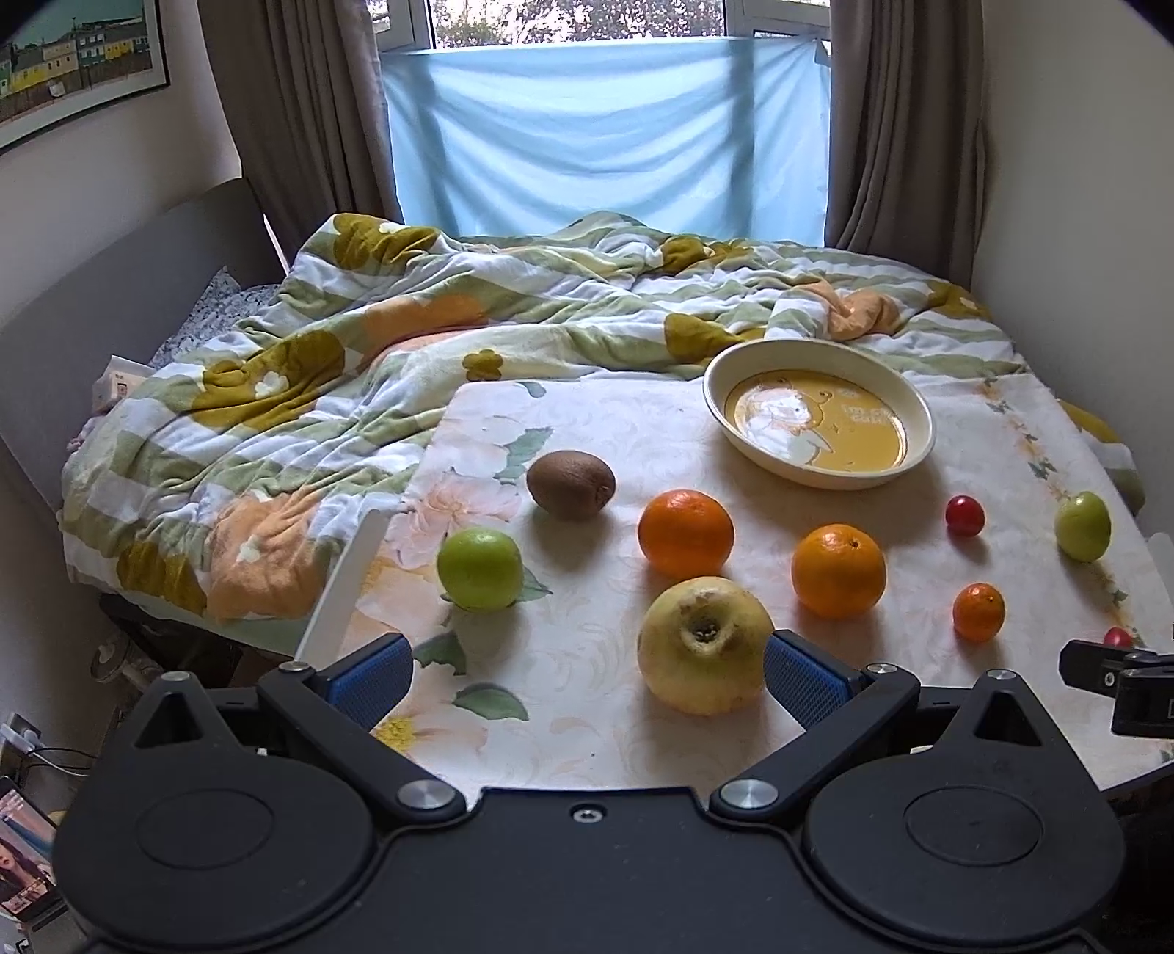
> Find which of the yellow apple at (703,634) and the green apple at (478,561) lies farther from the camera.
The green apple.
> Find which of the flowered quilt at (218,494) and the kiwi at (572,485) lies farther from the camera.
The flowered quilt.
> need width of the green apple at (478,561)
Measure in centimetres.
5.0 centimetres.
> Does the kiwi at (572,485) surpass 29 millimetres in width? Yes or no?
Yes.
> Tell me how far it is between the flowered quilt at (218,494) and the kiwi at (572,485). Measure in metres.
0.675 metres.
